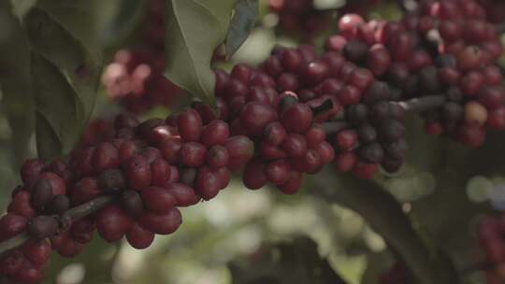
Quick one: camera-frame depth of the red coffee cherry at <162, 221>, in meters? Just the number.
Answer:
0.442
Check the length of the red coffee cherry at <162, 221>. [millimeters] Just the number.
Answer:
15
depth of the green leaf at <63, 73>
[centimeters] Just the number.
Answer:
48.1
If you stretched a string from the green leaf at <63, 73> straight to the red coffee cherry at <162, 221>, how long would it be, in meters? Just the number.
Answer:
0.077
